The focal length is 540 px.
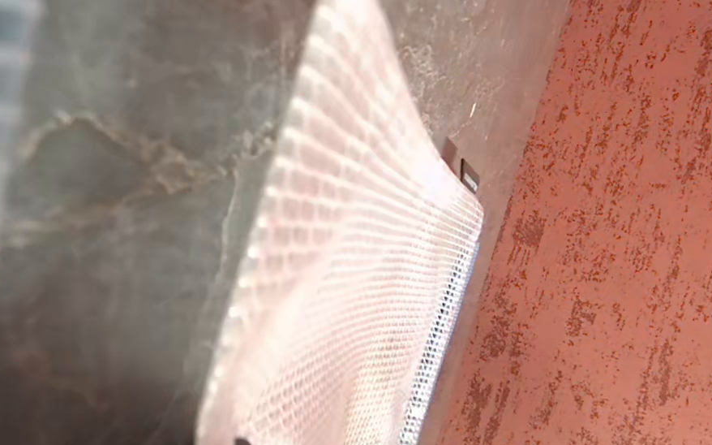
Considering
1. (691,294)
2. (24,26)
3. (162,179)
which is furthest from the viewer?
(691,294)

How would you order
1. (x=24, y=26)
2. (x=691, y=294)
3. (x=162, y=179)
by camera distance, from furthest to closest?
(x=691, y=294) > (x=162, y=179) > (x=24, y=26)

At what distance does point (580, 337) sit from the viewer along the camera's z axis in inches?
29.13

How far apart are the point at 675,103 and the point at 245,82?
74.9 cm

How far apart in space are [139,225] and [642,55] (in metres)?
0.78

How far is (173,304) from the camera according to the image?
73mm

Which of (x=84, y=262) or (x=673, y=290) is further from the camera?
(x=673, y=290)

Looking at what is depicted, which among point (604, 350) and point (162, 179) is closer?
point (162, 179)

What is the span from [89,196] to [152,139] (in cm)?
1.0

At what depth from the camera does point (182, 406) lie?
0.08m

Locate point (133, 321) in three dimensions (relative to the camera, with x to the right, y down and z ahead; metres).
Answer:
(-0.028, 0.012, 0.065)

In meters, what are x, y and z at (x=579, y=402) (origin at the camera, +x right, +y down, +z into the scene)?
(0.243, 0.188, 0.740)

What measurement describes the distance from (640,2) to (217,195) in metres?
0.78

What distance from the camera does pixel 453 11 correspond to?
0.18 meters

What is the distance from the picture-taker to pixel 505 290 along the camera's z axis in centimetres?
75.9

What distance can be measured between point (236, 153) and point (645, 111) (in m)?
0.74

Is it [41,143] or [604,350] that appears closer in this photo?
[41,143]

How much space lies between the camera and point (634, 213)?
72.7 cm

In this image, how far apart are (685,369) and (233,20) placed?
759 mm

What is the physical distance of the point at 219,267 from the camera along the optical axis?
0.08 m

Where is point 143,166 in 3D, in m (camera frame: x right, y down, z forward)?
(-0.024, -0.006, 0.057)

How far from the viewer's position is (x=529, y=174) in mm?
753

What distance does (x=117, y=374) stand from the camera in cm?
6.5
